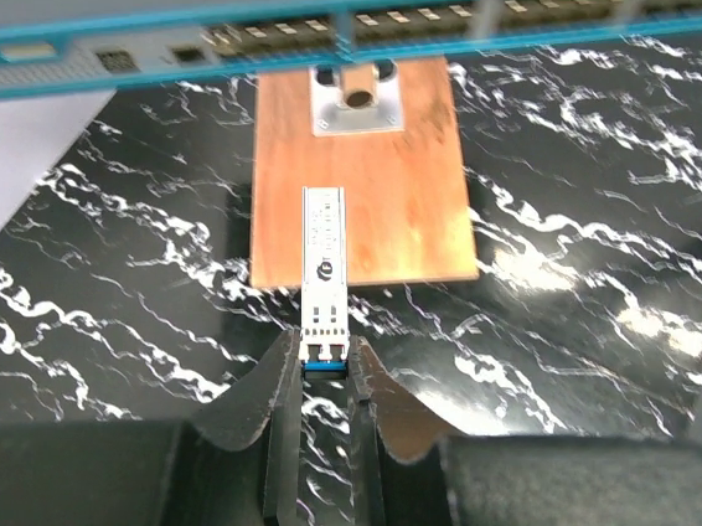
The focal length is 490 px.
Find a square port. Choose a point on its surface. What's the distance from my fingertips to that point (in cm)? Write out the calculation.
Where the fingertips would meet: at (326, 348), depth: about 14.9 cm
Square port: at (117, 61), depth: about 23.5 cm
Ahead = object depth - fingertip depth = 23.5 - 14.9 = 8.6 cm
Right of the fingertips: about -10.4 cm
Down from the fingertips: about -13.0 cm
Total distance = sqrt(ahead^2 + right^2 + down^2) = sqrt(8.6^2 + (-10.4)^2 + (-13.0)^2) = 18.7 cm
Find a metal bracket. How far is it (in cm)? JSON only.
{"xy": [333, 117], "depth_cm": 53.5}
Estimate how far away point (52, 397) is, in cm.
46.4
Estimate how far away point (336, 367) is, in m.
0.132
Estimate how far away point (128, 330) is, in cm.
48.2
